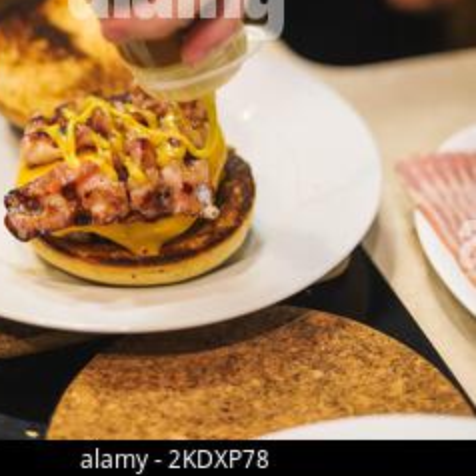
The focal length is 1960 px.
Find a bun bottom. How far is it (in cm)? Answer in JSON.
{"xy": [173, 253], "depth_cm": 93.4}
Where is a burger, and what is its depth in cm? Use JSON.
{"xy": [131, 191], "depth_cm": 92.4}
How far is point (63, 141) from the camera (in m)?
0.946
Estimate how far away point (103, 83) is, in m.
1.083
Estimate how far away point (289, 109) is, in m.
1.080
